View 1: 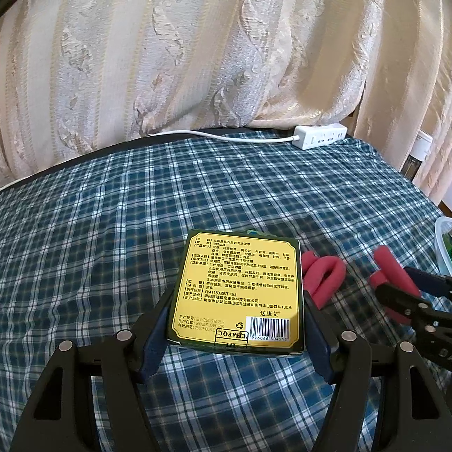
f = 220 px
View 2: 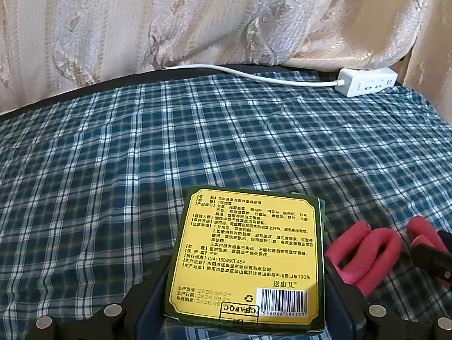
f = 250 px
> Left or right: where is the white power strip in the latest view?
right
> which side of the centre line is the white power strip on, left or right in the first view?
right
